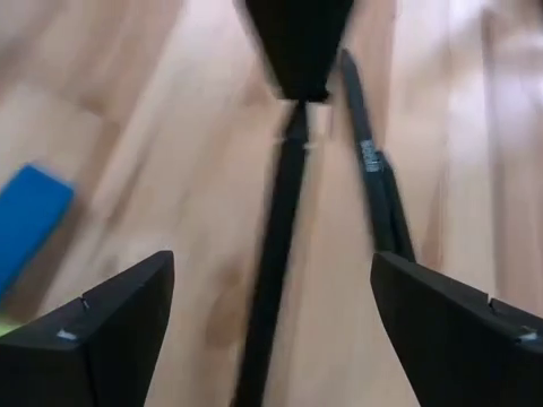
The range from the camera to the small blue block at (2, 235) is 112mm.
Comparing how far the spot at pixel (210, 22) and the spot at pixel (125, 120) are from the camera, the farther is the spot at pixel (210, 22).
The depth of the spot at pixel (58, 92) is 139mm.
Relative to the camera, the spot at pixel (476, 148) is deeper than the spot at pixel (132, 193) by 113mm.
In this image, the depth of the spot at pixel (327, 248) is roughly 171mm.
